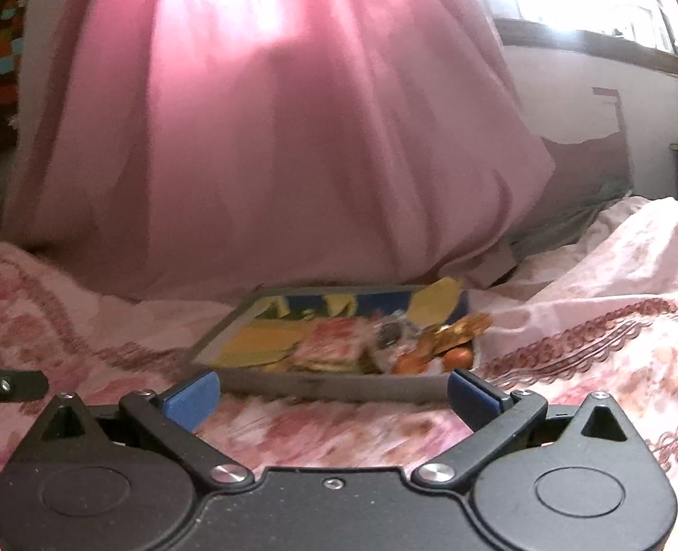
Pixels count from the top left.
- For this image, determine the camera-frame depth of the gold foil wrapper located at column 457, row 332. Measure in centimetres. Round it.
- 39 cm
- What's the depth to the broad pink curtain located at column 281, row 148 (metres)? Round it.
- 0.71 m
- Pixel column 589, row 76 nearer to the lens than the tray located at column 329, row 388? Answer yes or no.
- No
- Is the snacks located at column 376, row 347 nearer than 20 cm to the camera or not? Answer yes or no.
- No
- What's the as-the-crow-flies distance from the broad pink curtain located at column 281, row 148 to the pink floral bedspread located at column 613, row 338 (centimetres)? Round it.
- 68 cm
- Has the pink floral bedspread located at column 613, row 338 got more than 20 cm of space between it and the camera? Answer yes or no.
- Yes
